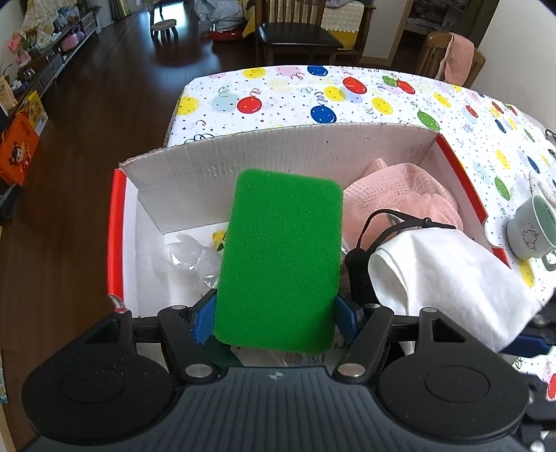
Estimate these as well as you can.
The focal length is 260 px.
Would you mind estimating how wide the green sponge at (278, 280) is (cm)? Approximately 5.9 centimetres
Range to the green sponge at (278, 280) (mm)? Approximately 128 millimetres
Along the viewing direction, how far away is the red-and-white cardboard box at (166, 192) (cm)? Approximately 19.3 centimetres
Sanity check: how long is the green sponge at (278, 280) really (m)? Approximately 0.095 metres
